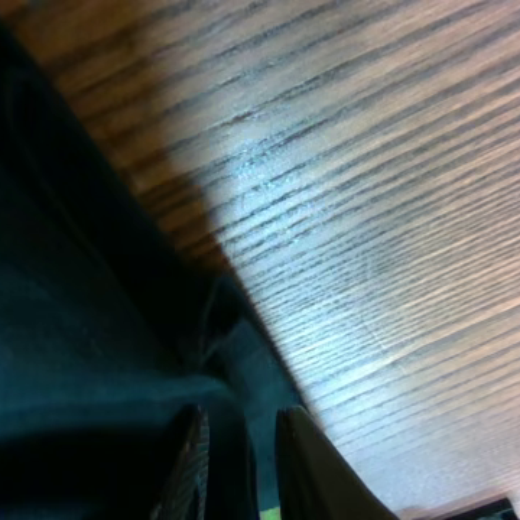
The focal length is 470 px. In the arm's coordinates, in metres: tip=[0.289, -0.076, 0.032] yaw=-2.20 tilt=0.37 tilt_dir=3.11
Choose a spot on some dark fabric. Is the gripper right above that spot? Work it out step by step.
Dark fabric: pixel (2, 337)
Going straight down, the gripper lands at: (209, 300)
Gap right in the picture: about -0.051 m
Gap up in the picture: about 0.000 m
Picture right, in the arm's axes = (cos(yaw), sin(yaw)) = (cos(-2.20), sin(-2.20)) = (-0.589, -0.808)
Picture up, in the arm's axes = (-sin(yaw), cos(yaw)) = (0.808, -0.589)
Move = gap right * picture right + gap up * picture up = -0.051 * (-0.589, -0.808) + 0.000 * (0.808, -0.589) = (0.030, 0.041) m
Target = tip + move = (0.289, -0.076) + (0.030, 0.041) = (0.319, -0.035) m
Distance to move = sqrt(0.030^2 + 0.041^2) = 0.051 m
Lined up (within 0.02 m)? 0.051 >= 0.02, so no
